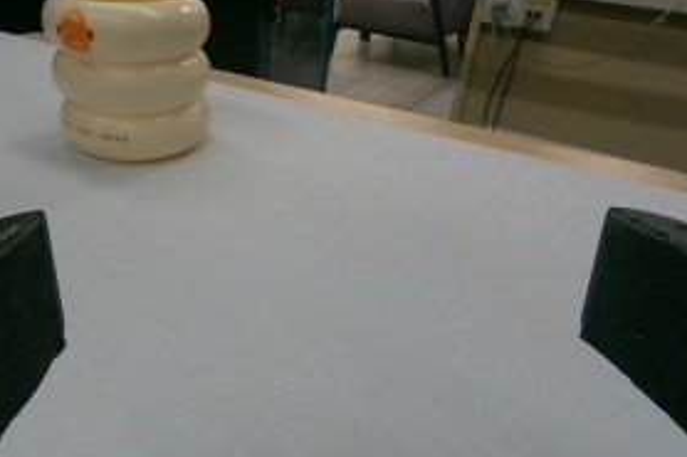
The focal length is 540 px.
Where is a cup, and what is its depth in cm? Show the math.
Location: (129, 67)
Edges: (53, 72), (208, 72)
Size in pixels = 208 - 53 = 155 px
Actual size: about 9.8 cm
Distance = focal length * actual size / size in pixels = 540 * 9.8 / 155 = 34.1 cm
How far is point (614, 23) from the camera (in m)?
1.28
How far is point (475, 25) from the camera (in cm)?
144.7
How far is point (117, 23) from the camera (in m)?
0.31
